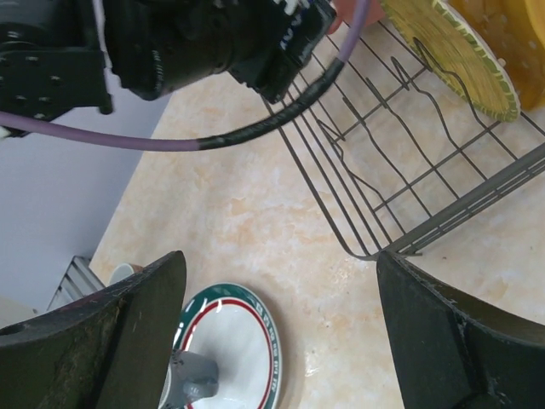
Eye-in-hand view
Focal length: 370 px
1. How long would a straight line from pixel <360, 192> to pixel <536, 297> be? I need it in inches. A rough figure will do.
~8 in
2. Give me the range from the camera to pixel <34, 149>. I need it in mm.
~694 mm
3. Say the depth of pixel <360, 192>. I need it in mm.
~428 mm
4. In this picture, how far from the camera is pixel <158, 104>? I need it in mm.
~806 mm
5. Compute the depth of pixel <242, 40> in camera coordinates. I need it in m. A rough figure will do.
~0.27 m
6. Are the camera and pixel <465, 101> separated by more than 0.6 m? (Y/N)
N
